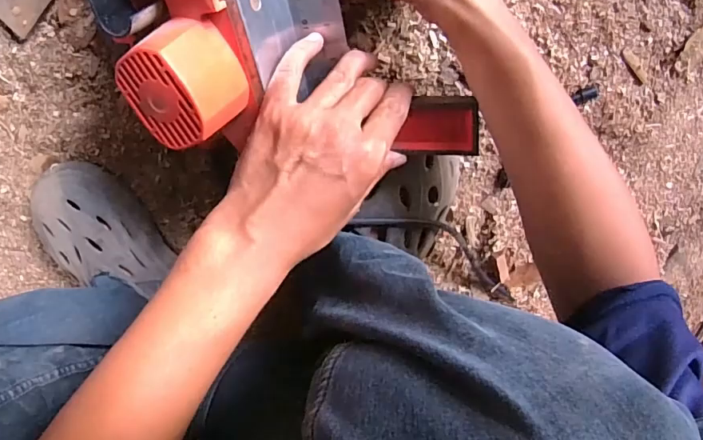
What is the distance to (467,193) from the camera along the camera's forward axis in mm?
482

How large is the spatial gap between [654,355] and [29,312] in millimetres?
433

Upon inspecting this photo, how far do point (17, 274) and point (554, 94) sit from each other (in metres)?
0.59

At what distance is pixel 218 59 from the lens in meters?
0.28

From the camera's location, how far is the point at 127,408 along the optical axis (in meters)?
0.24

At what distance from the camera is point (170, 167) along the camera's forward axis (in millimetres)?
438

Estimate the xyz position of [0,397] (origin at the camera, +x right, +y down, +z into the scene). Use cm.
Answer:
(-23.5, 12.9, 26.1)

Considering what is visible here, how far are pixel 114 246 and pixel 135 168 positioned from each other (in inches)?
3.06

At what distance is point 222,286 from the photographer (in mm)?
275

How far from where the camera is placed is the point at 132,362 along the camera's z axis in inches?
9.98

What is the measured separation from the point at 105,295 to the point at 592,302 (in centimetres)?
37.7

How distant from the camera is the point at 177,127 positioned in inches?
10.85

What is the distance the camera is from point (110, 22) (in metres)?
0.26

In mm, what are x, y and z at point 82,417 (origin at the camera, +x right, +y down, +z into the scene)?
(-147, 116, 234)

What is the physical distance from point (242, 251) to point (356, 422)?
5.95 inches

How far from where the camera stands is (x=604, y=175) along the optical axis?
0.29m

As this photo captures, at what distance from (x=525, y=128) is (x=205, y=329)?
227 millimetres

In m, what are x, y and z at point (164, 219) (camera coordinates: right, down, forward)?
(-0.183, 0.000, 0.458)
